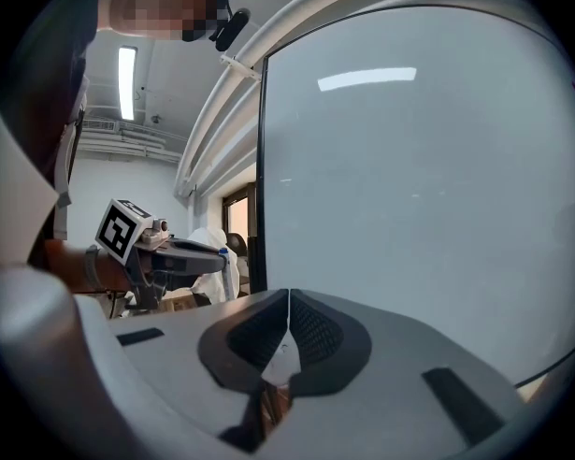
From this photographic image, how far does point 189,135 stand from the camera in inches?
77.91

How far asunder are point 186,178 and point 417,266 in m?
2.777

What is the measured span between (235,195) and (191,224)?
53.15 inches

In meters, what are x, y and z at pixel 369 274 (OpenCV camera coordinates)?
(0.107, 0.059, 0.165)

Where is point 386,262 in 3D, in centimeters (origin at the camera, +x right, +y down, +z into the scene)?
(12.3, 4.2, 15.3)

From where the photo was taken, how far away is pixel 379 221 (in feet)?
0.515

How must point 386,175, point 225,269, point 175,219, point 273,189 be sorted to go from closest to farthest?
point 386,175
point 225,269
point 273,189
point 175,219

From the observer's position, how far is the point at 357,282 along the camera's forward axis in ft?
0.571

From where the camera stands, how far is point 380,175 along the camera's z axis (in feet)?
0.499

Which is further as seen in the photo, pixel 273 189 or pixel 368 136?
pixel 273 189

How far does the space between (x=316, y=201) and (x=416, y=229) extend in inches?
5.46

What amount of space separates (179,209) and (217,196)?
1.163 metres

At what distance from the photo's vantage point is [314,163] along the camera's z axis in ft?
0.666

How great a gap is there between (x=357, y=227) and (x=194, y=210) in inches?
125.62

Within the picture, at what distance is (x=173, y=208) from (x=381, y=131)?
350.3 cm

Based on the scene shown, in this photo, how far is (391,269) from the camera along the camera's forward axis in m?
0.150

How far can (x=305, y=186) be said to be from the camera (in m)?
0.214

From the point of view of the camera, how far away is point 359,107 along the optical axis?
0.507ft

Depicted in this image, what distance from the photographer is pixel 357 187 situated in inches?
6.68

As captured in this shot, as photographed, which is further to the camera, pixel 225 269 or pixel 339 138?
pixel 225 269

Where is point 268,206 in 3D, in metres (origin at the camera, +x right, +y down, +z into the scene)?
(-0.035, -0.044, 0.259)

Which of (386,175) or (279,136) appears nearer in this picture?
(386,175)

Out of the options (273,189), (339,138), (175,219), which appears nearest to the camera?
(339,138)
